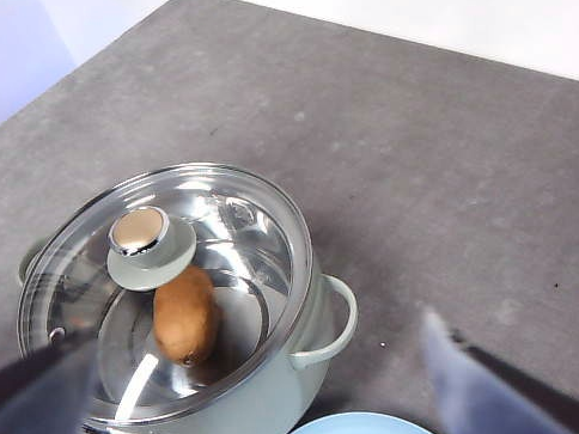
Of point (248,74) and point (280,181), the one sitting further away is point (248,74).
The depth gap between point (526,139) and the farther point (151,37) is 300 millimetres.
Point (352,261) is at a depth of 557 millimetres.
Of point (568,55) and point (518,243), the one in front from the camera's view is point (518,243).
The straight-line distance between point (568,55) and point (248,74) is 413 millimetres.
